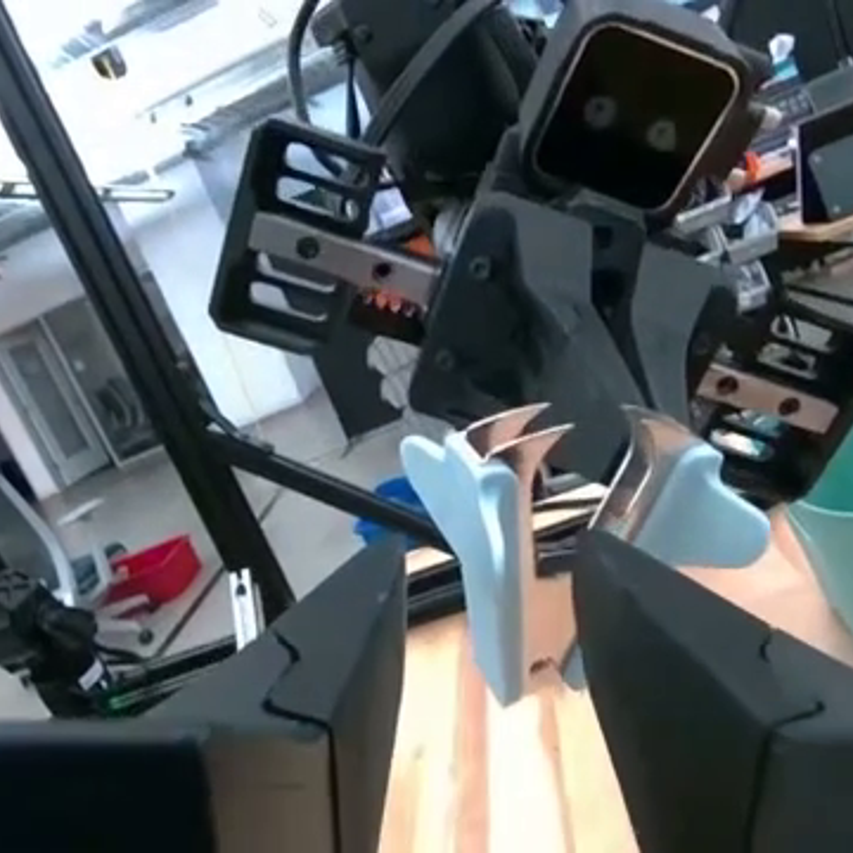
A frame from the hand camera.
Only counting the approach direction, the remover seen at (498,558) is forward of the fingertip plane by 0.3 in.
